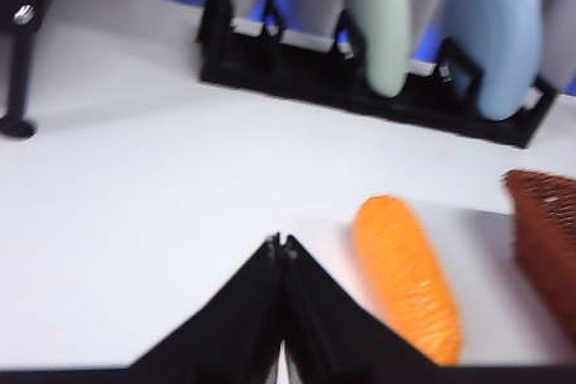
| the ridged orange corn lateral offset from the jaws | Right: 73 mm |
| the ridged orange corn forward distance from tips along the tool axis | 208 mm |
